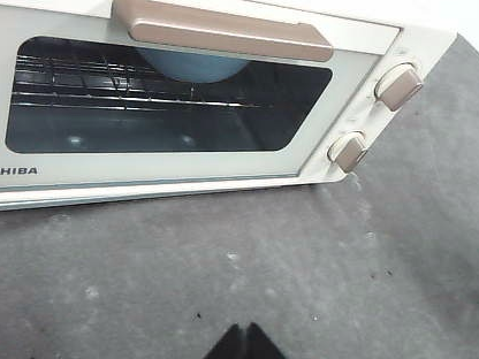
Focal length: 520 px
side shift to align with the handle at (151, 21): Left by 1.9 inches
fingers to the handle forward along the tool axis: 6.7 inches
